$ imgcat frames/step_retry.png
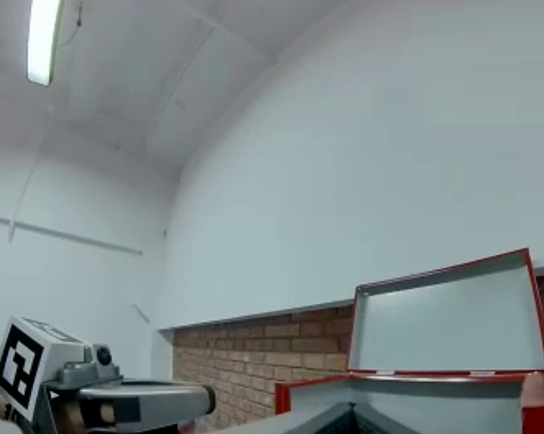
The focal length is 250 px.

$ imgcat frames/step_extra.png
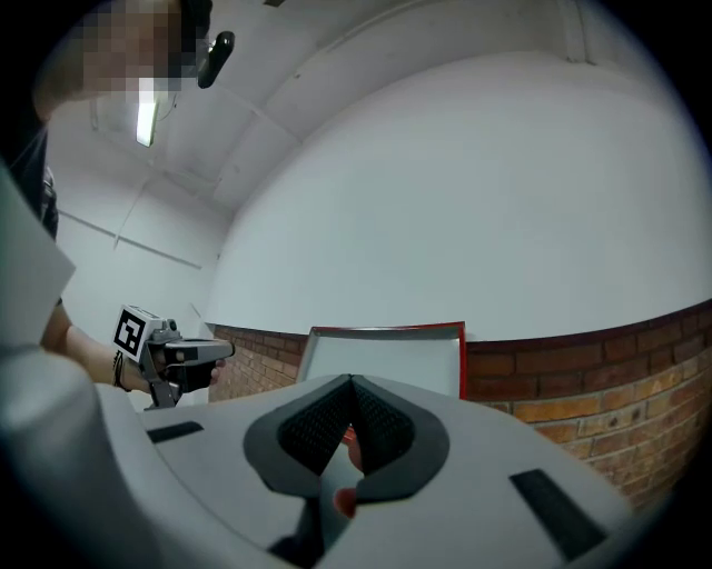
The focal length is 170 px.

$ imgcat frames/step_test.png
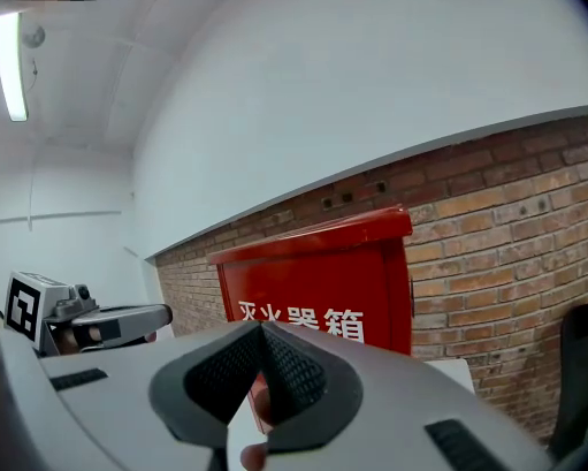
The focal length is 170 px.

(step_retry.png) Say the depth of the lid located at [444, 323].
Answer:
0.330 meters
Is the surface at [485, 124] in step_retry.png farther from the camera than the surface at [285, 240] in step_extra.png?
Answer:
nope
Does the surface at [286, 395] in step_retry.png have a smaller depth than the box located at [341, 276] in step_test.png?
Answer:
nope
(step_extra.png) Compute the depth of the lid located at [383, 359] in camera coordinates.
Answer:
0.320 meters
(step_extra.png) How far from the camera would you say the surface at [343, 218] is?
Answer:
0.537 meters
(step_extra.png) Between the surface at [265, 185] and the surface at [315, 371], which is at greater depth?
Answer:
the surface at [265, 185]
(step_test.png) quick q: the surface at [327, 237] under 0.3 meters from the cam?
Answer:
yep
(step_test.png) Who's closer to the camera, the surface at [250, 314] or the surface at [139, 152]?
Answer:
the surface at [250, 314]
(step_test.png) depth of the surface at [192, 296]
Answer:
1.285 meters
